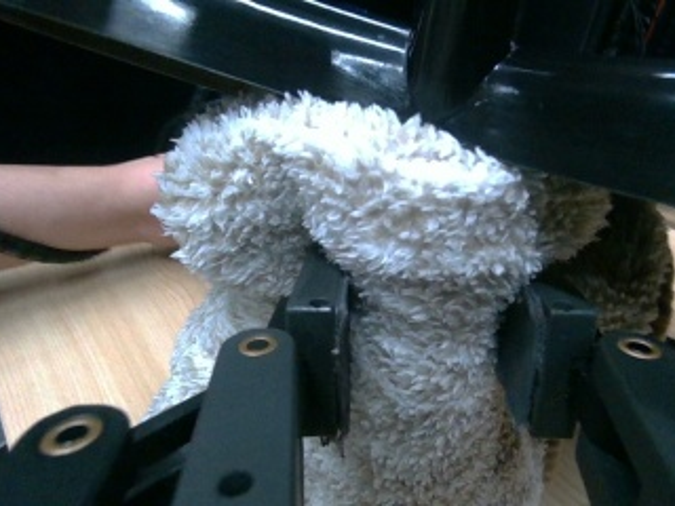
| the fluffy white cloth at (372,201) depth value | 3.3 inches. |
| point (591,473)-to-point (323,220) depth gap | 0.9 inches. |
| point (315,323) camera range | 3.0 inches. |
